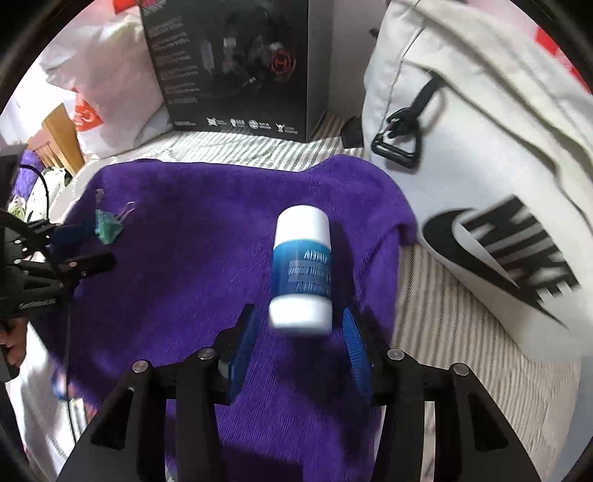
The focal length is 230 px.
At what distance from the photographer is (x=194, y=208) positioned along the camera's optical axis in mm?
186

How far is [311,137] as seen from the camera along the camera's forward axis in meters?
0.250

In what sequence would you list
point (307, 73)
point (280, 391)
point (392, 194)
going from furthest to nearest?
point (307, 73)
point (392, 194)
point (280, 391)

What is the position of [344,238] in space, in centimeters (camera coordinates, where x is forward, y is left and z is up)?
(16.0, -3.0, 0.9)

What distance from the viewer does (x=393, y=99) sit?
4.48 inches

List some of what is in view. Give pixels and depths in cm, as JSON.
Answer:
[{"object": "white Nike bag", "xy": [481, 155], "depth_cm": 8.8}, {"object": "towel", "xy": [192, 237], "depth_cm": 17.3}]

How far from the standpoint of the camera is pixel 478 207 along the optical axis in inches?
4.07

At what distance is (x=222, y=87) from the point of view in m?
0.197

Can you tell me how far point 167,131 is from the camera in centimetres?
27.5

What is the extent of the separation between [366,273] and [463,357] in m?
0.106

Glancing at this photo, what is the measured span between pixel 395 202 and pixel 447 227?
1.58 inches

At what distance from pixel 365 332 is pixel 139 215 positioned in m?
0.227

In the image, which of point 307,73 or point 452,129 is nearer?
point 452,129

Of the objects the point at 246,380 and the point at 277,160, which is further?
the point at 277,160

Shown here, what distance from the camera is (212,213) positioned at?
0.183 metres

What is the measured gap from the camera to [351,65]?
206 mm

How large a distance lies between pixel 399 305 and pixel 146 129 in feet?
1.278

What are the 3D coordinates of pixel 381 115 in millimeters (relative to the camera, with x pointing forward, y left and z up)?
(129, -54, 93)
